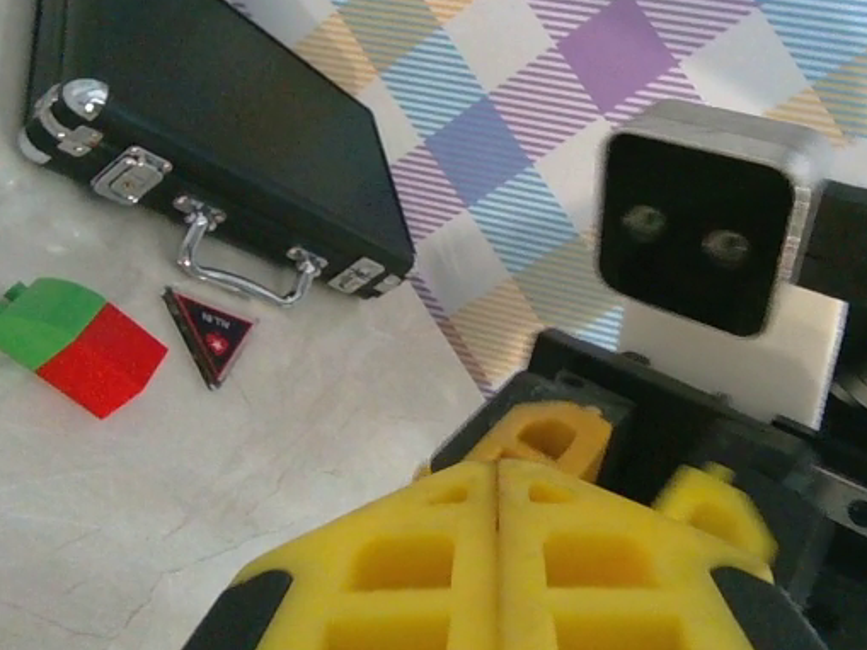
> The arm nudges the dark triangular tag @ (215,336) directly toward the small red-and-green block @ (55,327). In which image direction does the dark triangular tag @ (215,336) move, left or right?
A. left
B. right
A
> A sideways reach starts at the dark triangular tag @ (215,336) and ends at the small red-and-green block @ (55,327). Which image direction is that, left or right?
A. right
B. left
B
